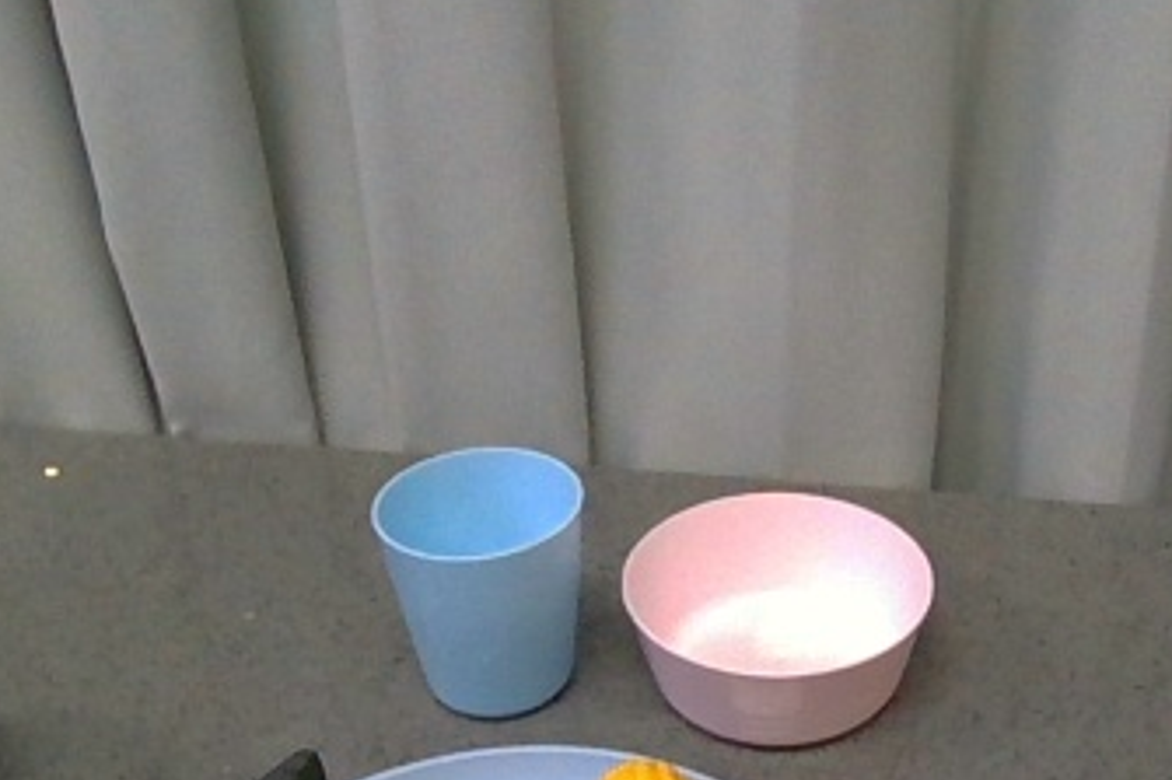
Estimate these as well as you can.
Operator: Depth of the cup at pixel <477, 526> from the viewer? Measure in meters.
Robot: 0.551 m
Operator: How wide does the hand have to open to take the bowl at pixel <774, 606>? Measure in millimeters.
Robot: 112 mm
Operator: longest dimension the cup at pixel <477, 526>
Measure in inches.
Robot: 4.1 in
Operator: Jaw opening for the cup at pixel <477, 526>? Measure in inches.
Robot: 2.6 in
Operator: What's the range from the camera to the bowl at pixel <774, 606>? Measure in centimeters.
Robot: 58.7 cm
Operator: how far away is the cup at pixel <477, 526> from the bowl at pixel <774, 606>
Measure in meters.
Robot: 0.128 m
